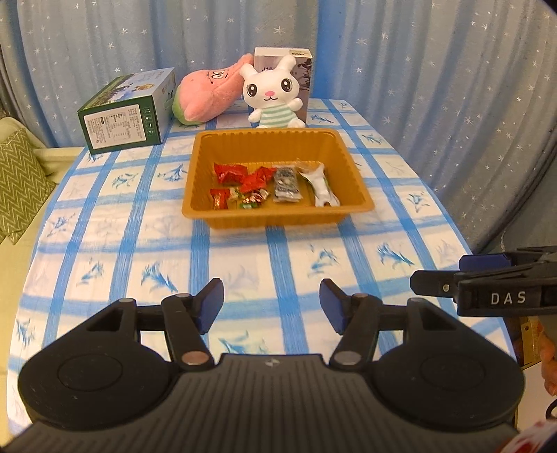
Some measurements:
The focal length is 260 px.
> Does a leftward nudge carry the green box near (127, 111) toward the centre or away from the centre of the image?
Away from the centre.
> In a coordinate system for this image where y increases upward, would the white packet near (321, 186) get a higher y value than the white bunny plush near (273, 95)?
No.
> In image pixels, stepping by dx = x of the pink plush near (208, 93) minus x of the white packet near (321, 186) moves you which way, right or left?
Left.
